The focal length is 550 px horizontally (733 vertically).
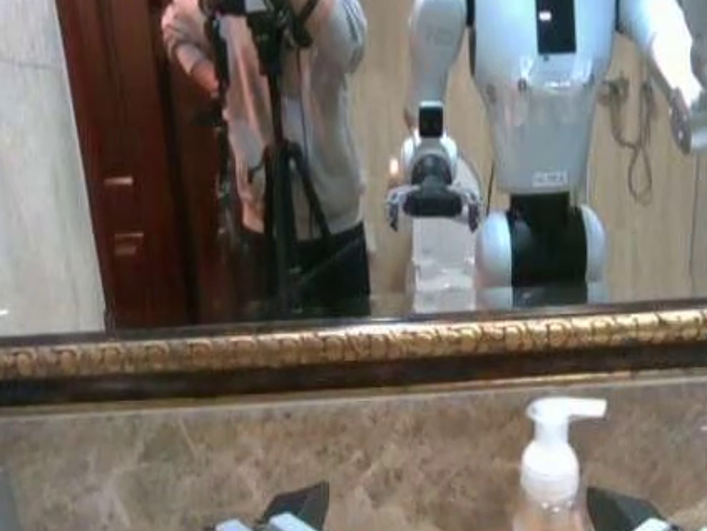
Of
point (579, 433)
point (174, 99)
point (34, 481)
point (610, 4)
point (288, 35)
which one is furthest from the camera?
point (174, 99)

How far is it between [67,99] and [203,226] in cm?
59.8

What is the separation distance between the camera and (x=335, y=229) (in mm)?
1229

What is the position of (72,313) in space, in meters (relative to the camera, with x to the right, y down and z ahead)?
(-0.410, 0.056, 0.863)

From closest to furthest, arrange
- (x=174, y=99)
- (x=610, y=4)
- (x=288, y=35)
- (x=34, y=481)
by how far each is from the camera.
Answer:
(x=34, y=481), (x=610, y=4), (x=288, y=35), (x=174, y=99)

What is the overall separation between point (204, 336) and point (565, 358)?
25.9 centimetres

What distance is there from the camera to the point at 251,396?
0.402 metres

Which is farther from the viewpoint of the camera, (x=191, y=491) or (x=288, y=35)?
(x=288, y=35)

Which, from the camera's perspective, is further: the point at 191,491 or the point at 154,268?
the point at 154,268

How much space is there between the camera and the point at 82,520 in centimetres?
43.4

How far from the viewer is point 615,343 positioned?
1.155 ft

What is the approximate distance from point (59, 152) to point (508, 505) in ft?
2.504

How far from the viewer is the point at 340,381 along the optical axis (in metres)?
0.391

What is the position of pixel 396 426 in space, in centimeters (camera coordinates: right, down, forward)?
(3.3, 8.9, 38.9)

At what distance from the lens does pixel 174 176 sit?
1.455 meters

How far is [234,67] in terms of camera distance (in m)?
1.196

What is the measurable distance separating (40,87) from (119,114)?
2.062ft

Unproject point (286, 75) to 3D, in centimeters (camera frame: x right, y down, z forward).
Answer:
(-13.1, -29.4, 117.7)

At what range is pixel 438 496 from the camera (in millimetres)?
391

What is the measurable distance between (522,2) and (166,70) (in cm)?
95.0

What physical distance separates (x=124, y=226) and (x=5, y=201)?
723mm

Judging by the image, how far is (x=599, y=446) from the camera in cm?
36.8
